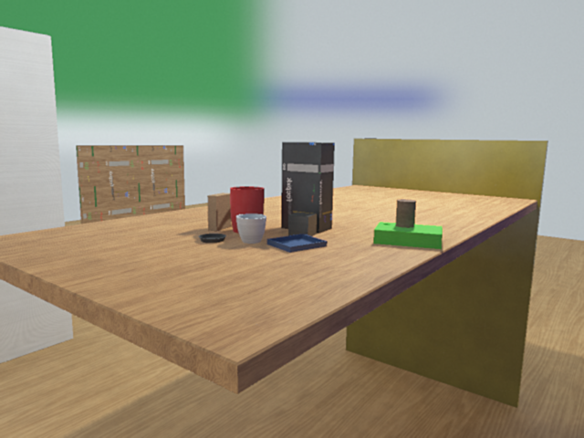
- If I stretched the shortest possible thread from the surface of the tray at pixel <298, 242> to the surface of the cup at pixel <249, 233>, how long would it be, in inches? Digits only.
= 0.6
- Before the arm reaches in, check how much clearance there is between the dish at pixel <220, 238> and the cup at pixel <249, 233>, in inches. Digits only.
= 1.0
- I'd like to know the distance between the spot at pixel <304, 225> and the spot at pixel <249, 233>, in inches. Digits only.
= 4.6
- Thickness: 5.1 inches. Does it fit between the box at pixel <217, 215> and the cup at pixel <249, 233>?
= Nope.
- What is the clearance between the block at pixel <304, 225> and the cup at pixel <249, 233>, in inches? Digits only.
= 2.3
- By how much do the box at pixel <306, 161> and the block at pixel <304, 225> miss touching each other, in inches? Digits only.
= 0.4
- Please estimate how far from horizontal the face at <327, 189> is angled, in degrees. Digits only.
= 90
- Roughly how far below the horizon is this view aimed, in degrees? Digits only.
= 10
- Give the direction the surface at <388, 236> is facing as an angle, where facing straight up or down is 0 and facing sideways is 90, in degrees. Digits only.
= 90
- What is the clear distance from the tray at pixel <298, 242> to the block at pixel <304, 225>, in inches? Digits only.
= 0.4
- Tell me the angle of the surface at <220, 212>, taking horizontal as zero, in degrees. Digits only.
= 90
